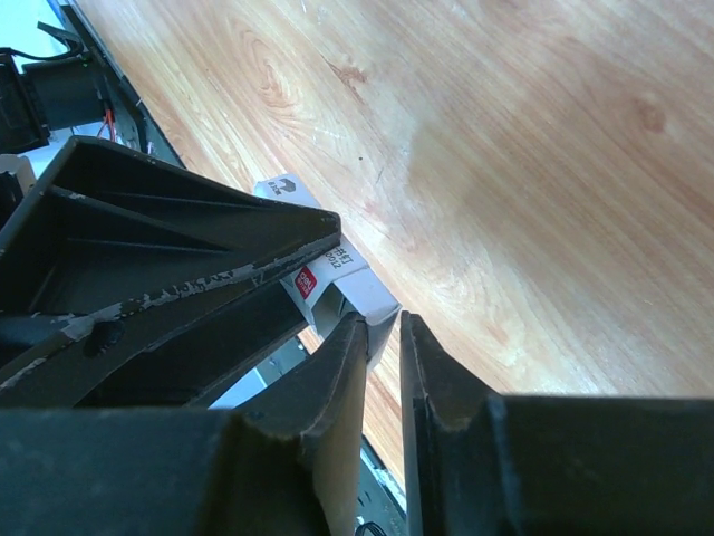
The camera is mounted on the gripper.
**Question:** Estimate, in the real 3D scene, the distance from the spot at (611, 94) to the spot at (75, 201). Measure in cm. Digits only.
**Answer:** 13.4

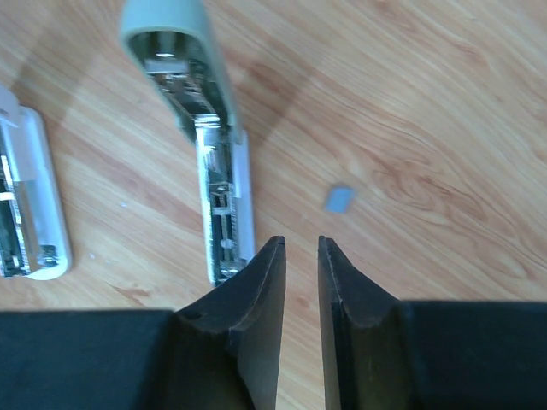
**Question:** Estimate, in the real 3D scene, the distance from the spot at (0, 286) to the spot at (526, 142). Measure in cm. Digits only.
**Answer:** 35.5

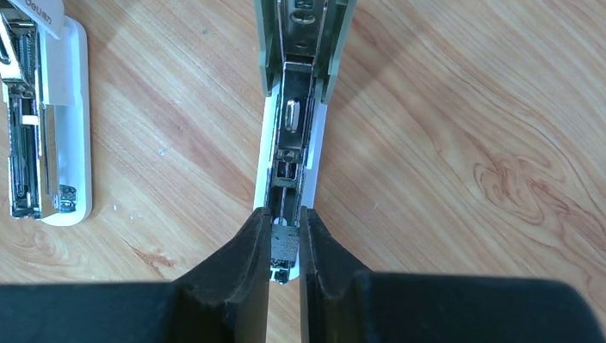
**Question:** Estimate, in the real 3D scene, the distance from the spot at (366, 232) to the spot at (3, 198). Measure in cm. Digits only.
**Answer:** 19.8

